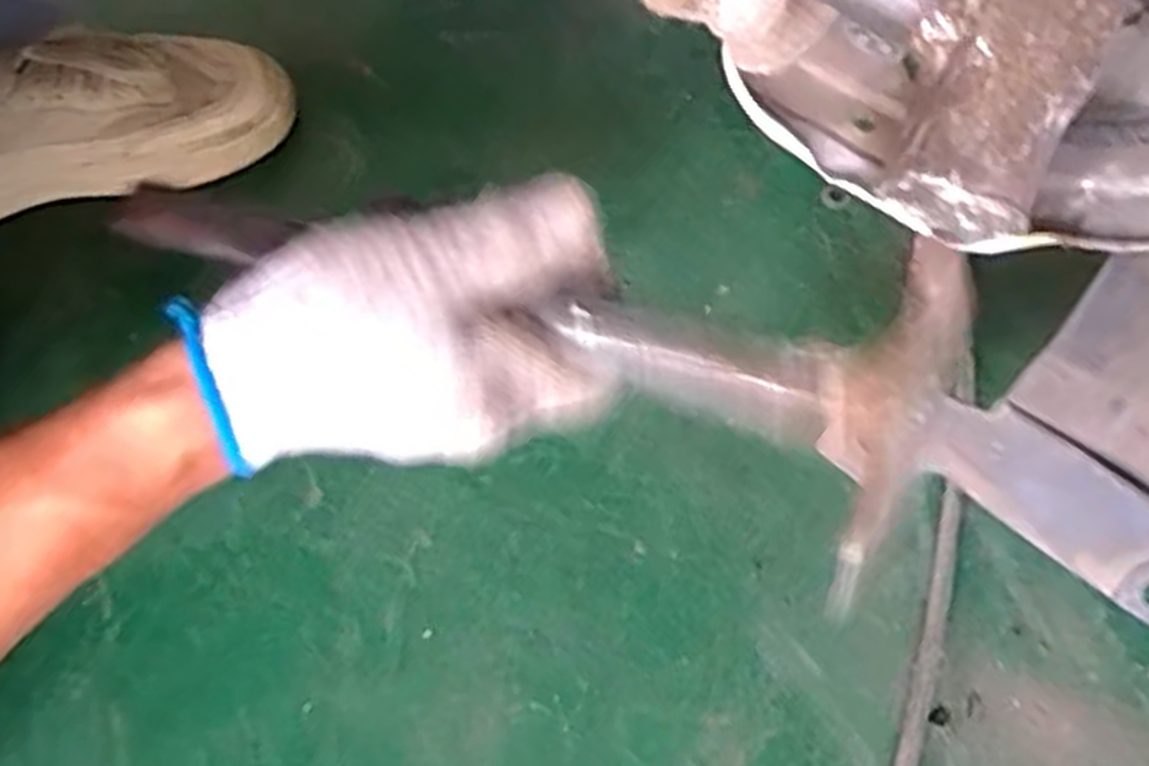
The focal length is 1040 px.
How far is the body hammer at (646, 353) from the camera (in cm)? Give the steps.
Edges: (118, 207), (855, 597)
Real size across the line of sight ≈ 26.9 cm
Size in pixels = √((855 - 118)² + (597 - 207)²) = 834 px
Depth = focal length × real size / size in pixels = 1040 × 26.9 / 834 = 33.5 cm
